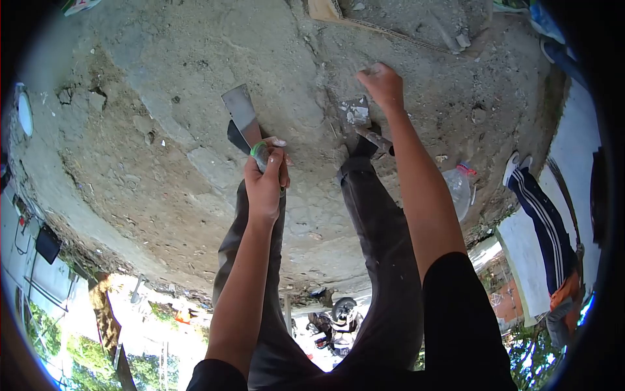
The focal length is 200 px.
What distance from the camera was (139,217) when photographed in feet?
2.86

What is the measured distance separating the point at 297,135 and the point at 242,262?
0.46 meters

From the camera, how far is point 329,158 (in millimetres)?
706

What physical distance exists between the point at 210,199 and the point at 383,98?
75.4cm

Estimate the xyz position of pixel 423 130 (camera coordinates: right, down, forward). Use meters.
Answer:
(0.484, -0.265, 0.656)

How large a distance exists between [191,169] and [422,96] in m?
0.91

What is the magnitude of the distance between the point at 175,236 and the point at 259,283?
102.7cm

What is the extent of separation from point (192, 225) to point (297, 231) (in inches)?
22.20

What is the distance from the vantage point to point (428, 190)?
0.795 feet

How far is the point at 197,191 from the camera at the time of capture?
29.65 inches

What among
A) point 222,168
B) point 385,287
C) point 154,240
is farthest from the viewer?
point 154,240

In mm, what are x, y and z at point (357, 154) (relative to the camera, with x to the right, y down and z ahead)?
(206, -160, 705)

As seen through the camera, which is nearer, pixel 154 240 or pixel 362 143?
pixel 362 143

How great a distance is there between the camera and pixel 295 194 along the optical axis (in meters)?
0.81

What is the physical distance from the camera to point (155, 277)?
58.47 inches

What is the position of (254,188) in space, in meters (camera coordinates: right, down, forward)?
(-0.073, -0.014, 0.305)

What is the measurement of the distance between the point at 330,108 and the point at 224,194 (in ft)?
1.73

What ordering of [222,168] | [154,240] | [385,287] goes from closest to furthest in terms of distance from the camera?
1. [385,287]
2. [222,168]
3. [154,240]

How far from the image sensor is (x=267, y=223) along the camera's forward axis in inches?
12.47

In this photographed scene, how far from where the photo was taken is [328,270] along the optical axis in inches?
57.02

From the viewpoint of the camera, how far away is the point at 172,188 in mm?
760

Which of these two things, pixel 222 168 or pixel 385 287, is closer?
pixel 385 287
